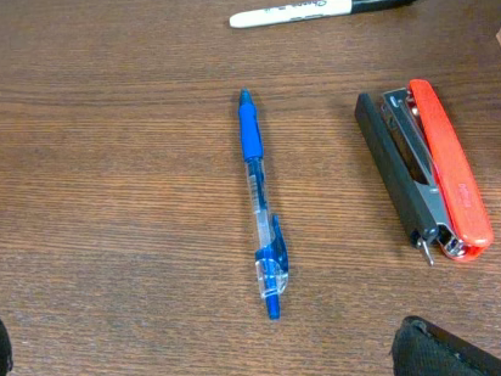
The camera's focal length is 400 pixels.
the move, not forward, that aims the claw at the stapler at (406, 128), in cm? right by 10.7 / up by 1.3
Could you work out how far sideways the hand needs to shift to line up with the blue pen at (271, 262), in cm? right by 3.2
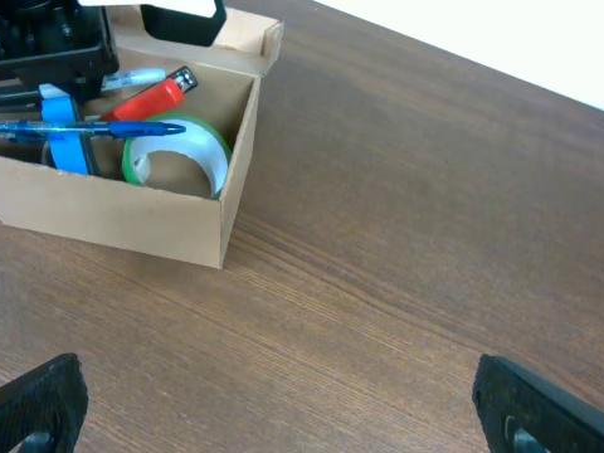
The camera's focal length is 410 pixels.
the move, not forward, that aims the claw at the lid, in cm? left by 3.2 / up by 7.1
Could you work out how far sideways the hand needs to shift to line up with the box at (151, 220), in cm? left by 9.9
